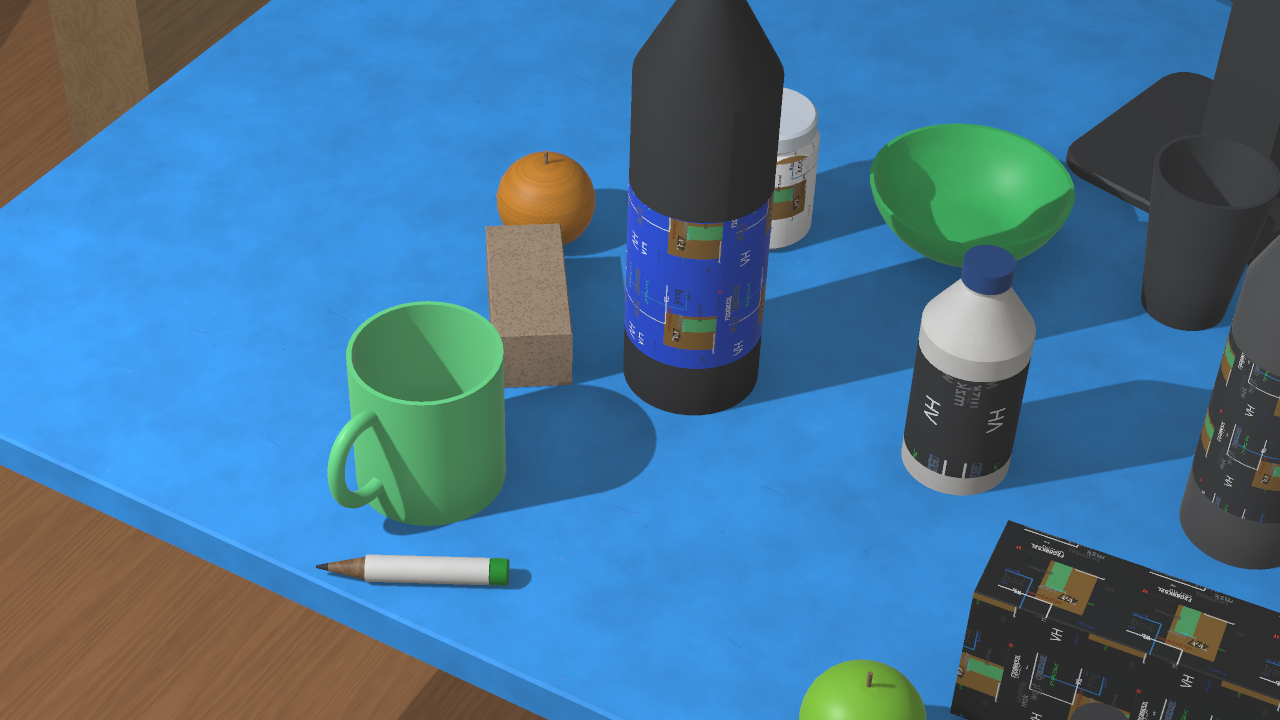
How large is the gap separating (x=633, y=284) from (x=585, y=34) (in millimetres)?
421

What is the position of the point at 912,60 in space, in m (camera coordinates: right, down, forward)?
(0.213, -0.234, 1.657)

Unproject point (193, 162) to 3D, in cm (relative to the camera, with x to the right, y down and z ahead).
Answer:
(-32.2, -14.3, 153.3)

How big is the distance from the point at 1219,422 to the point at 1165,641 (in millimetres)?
183

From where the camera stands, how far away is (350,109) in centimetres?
158.7

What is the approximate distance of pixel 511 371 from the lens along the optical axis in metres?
1.354

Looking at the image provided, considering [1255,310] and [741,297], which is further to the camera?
[741,297]

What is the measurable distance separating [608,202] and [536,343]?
0.204m

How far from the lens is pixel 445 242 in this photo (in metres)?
1.473

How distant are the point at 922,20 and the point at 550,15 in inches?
11.72

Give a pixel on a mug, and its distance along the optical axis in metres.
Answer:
(429, 439), 1.223 metres

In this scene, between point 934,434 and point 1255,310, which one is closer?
point 1255,310

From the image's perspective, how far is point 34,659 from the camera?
2.088 m

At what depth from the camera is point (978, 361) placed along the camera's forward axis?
4.033 feet

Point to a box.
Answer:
(530, 303)

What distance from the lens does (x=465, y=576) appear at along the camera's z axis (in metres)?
1.227

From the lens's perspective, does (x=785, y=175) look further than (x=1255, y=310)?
Yes

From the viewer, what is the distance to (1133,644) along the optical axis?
108.4 centimetres

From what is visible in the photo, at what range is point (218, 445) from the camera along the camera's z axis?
4.321ft
